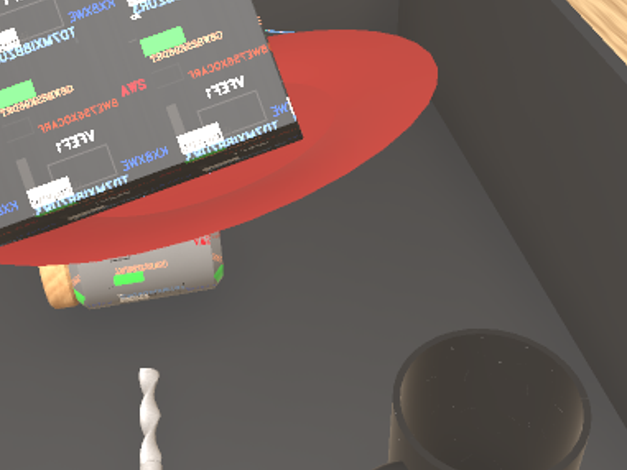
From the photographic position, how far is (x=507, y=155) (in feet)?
1.914

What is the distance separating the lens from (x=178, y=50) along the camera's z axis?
365 millimetres

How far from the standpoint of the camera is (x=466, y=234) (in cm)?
60.0

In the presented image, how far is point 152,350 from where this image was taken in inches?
20.79

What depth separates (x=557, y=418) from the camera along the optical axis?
1.276 feet

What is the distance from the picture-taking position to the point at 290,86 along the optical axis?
1.748 ft

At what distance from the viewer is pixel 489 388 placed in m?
0.410

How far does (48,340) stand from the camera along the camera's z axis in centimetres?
53.5

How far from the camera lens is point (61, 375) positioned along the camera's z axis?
20.29 inches
